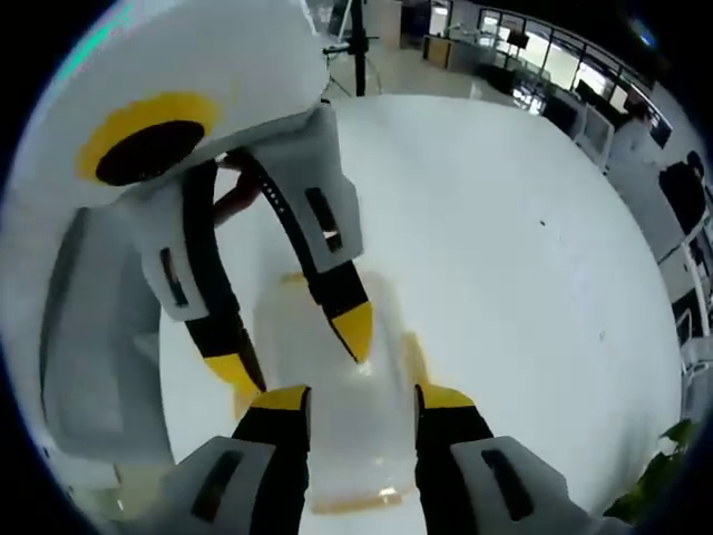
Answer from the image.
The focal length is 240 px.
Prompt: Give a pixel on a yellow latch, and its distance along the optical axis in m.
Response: (411, 358), 0.218 m

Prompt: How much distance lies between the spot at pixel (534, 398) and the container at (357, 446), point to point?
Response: 0.203 m

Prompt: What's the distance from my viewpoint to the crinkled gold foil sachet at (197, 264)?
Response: crinkled gold foil sachet not visible

